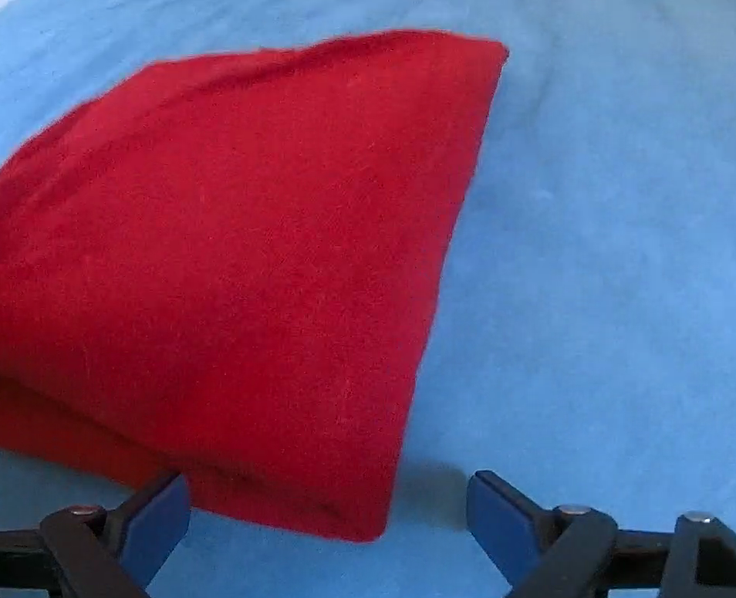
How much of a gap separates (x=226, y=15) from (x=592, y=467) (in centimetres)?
48.6

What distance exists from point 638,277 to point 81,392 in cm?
18.8

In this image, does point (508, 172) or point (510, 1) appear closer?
point (508, 172)

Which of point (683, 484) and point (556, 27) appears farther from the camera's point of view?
point (556, 27)

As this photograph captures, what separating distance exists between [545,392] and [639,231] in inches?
3.46

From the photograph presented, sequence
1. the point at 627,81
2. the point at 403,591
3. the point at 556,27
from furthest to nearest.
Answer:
the point at 556,27
the point at 627,81
the point at 403,591

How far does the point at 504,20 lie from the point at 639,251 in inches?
11.81

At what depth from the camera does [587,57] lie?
0.353 m

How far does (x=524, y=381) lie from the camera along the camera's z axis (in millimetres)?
168

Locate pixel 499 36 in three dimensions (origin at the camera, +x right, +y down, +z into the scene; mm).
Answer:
(96, -192, 383)

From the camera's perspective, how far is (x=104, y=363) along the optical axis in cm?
15.8

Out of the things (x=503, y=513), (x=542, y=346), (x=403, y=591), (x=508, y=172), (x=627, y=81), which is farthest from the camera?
(x=627, y=81)

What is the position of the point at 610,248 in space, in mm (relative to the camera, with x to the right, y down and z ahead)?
(89, -20, 200)

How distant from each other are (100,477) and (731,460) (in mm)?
190

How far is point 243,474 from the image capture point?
139 mm

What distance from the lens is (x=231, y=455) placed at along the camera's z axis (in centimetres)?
13.7

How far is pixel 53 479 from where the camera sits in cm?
15.0

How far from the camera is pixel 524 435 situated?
0.158 m

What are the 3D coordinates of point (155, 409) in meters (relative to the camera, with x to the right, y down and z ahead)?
(-0.060, 0.030, 0.153)

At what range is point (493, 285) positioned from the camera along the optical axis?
7.45 inches

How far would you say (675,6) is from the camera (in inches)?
18.92

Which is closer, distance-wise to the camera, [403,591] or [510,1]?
[403,591]

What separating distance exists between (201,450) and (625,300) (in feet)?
0.465
